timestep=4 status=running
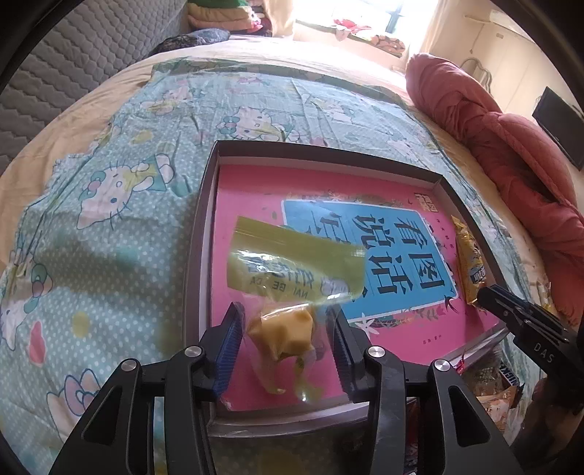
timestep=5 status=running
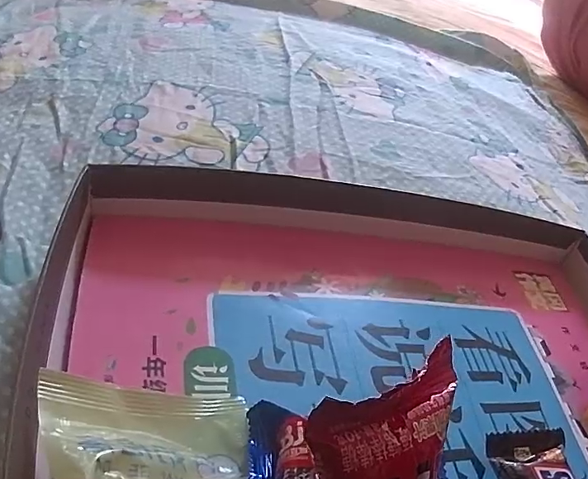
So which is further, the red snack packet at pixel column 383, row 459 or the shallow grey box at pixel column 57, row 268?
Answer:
The shallow grey box.
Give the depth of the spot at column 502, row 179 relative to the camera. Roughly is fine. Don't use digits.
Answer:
Three hundred ninety-eight millimetres.
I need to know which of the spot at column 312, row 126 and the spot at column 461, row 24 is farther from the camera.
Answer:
The spot at column 461, row 24.
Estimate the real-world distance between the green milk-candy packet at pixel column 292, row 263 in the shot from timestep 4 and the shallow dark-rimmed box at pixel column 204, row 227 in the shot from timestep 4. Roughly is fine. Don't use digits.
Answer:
Seventy-five millimetres.
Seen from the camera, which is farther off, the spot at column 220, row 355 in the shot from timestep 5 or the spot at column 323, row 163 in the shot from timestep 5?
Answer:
The spot at column 323, row 163 in the shot from timestep 5.
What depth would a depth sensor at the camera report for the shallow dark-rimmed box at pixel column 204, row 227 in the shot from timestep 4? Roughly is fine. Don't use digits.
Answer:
One hundred forty-nine millimetres.
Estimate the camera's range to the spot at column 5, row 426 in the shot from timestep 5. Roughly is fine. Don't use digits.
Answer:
One hundred fifty-four millimetres.
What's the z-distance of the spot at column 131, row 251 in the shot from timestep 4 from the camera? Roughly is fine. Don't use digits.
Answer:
One hundred thirty-seven millimetres.
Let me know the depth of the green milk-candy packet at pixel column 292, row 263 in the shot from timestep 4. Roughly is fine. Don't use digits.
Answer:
One hundred nine millimetres.
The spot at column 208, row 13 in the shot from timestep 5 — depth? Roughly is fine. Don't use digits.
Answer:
Four hundred ninety-six millimetres.
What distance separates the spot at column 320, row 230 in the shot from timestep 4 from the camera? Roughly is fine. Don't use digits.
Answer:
One hundred eighty-nine millimetres.
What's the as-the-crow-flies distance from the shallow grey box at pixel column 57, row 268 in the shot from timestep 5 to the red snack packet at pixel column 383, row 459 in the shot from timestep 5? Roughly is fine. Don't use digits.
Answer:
One hundred fifty-two millimetres.
